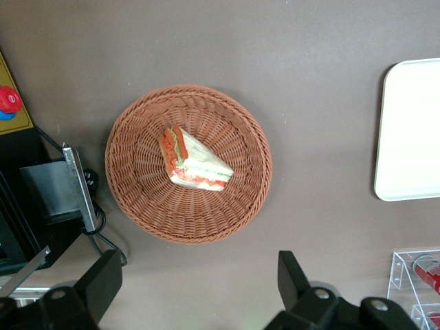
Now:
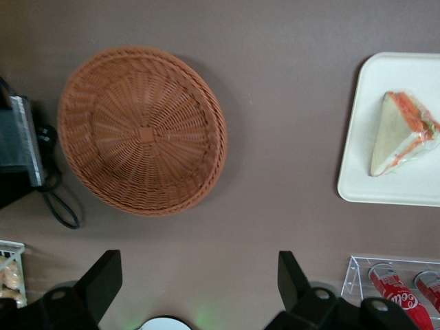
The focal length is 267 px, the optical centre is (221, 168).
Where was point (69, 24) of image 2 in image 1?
[105, 71]
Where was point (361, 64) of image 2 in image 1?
[385, 74]
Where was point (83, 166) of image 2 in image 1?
[131, 204]
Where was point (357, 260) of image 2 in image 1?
[400, 255]
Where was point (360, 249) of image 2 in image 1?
[403, 244]
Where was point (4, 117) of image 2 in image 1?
[53, 168]
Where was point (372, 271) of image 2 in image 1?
[416, 264]
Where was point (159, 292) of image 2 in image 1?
[210, 316]
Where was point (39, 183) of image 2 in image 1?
[94, 228]
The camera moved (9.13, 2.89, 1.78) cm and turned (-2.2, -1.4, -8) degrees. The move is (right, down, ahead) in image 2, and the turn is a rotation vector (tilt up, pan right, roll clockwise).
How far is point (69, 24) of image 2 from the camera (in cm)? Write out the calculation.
Match in image 1: (105, 71)
Lens distortion: small
Without the rotation = (105, 71) rotated by (2.2, 1.4, 8) degrees = (126, 45)
Parallax in x = 126 - 69 = 57 px
Pixels from centre = 126 - 221 = -95 px
Depth = (focal length * move right - pixels from centre * move ahead) / parallax = (267 * 9.13 - (-95) * 1.78) / 57 = (2437.71 - (-169.1)) / 57 = 2606.81 / 57 = 45.7 cm
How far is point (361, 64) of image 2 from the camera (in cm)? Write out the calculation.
Match in image 1: (385, 74)
Lens distortion: small
Without the rotation = (385, 74) rotated by (2.2, 1.4, 8) degrees = (409, 86)
Parallax in x = 409 - 361 = 48 px
Pixels from centre = 409 - 221 = 188 px
Depth = (focal length * move right - pixels from centre * move ahead) / parallax = (267 * 9.13 - 188 * 1.78) / 48 = (2437.71 - 334.64) / 48 = 2103.07 / 48 = 43.8 cm
